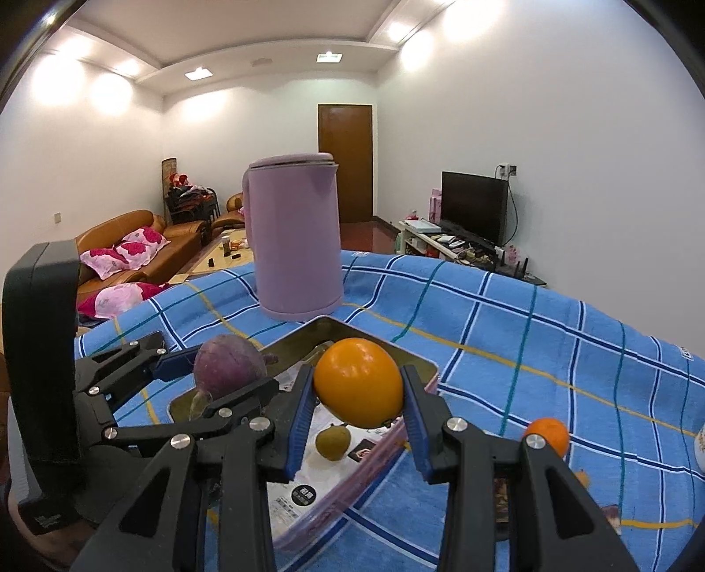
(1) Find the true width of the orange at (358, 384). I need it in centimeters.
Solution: 4.0 cm
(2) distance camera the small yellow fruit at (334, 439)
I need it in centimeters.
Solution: Approximately 18.8 cm.
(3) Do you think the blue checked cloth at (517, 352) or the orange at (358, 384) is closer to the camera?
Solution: The orange, it seems.
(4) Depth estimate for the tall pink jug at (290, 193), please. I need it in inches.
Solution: Maybe 12.1 in.
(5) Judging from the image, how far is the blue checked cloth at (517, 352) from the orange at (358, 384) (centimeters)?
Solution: About 27.8 cm apart.
